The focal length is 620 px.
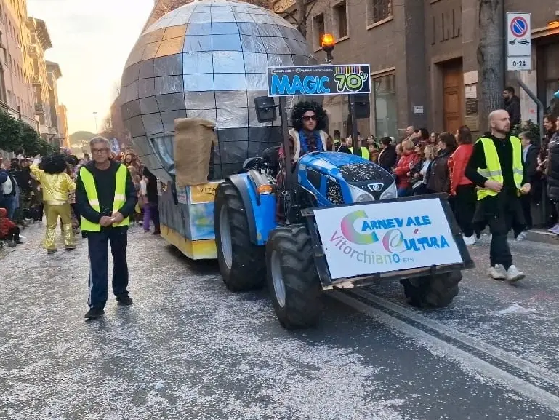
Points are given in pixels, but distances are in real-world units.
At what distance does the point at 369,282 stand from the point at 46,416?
93.5 inches

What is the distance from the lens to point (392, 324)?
16.6 feet

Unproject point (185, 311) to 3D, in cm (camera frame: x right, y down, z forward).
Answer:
(-90, 97, 598)

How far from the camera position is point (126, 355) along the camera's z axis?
15.7ft

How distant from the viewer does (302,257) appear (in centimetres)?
471

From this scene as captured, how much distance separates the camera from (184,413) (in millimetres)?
3667

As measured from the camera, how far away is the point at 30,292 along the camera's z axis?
7352 millimetres

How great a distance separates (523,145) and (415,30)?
9.36 m

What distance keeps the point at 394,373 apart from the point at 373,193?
5.31ft

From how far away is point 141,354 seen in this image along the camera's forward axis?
4.80m

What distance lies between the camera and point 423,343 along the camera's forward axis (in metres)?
4.55

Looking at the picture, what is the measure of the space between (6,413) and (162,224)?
5645 mm

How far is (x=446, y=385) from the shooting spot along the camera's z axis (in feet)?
12.4

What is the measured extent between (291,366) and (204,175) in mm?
3573

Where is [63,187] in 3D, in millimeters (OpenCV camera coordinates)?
(-3568, -373, 10416)

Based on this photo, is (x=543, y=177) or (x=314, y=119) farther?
(x=543, y=177)

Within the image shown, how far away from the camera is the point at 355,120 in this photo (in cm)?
604

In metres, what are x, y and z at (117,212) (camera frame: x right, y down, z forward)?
(-1.53, 0.02, 5.94)

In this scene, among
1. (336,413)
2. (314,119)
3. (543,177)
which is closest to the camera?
(336,413)

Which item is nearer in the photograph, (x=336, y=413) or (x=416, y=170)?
(x=336, y=413)

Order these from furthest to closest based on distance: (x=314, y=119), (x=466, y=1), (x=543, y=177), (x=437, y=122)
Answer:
1. (x=437, y=122)
2. (x=466, y=1)
3. (x=543, y=177)
4. (x=314, y=119)

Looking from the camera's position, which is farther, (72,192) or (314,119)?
(72,192)

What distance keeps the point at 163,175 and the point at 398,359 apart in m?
4.88
